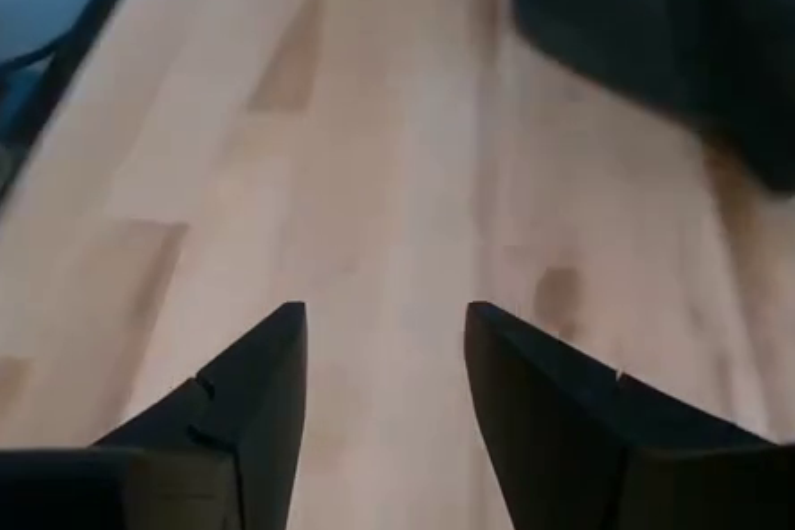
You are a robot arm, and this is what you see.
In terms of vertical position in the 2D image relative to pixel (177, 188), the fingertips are further down.
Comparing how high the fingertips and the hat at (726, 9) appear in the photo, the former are lower.
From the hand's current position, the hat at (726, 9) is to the right.
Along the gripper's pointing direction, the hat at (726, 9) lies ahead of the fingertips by 6.4 in.
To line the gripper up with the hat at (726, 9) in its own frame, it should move 5.9 in right and 2.2 in up.
